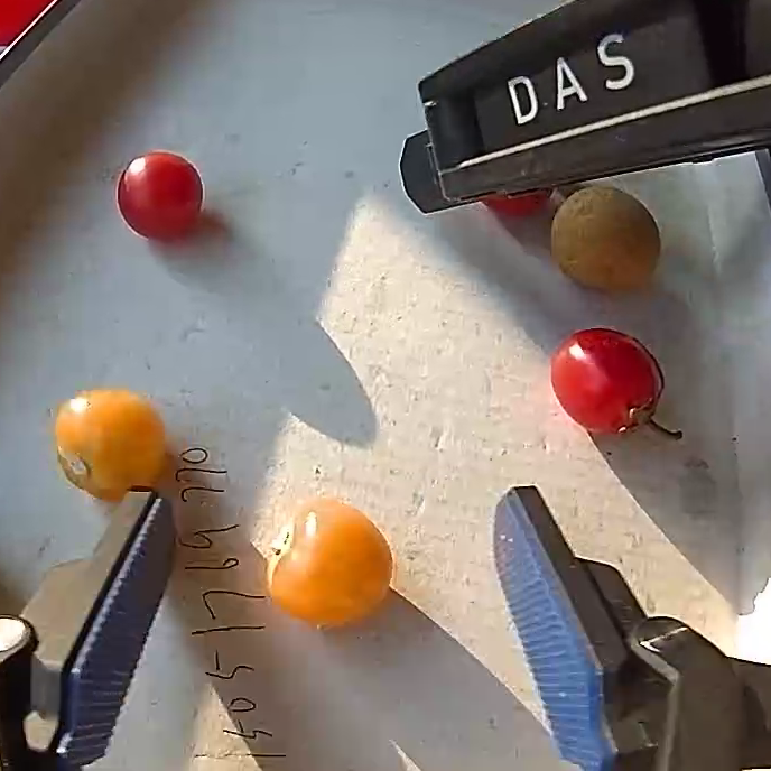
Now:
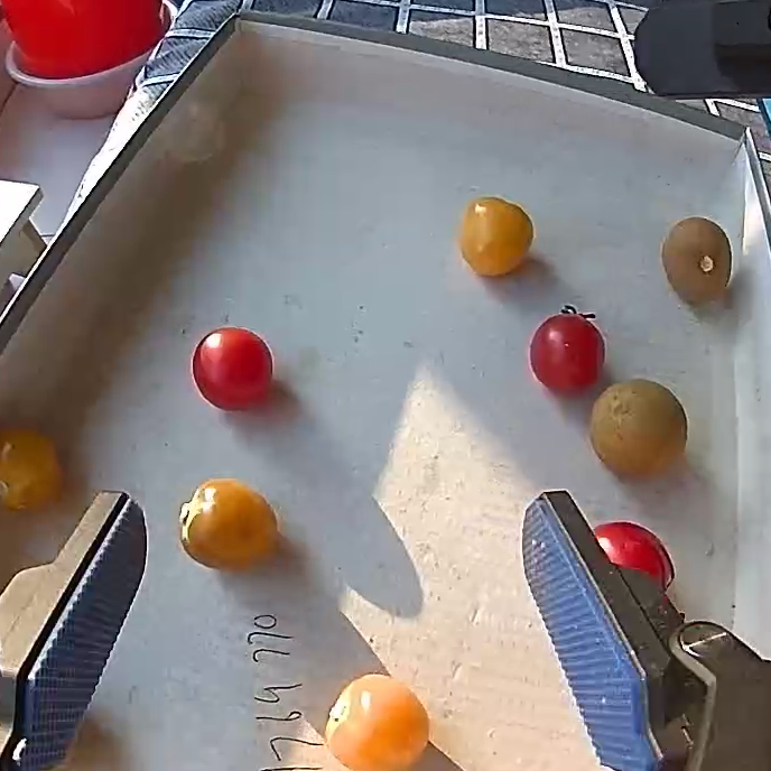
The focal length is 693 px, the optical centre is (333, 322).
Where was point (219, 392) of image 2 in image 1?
[145, 219]
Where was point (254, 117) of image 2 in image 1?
out of view
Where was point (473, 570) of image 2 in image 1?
[432, 392]
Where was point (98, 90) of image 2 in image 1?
hidden
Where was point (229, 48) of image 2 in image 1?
out of view
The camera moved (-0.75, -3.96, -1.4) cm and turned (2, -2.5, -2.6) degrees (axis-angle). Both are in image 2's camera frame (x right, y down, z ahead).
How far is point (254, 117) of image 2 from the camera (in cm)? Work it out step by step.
Same point in image 1: out of view, so can't triangulate
Estimated depth ~ 26.4 cm
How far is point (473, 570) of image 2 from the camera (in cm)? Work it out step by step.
Same point in image 1: (432, 392)
Lens distortion: too large to triangulate
Estimated depth ~ 16.0 cm
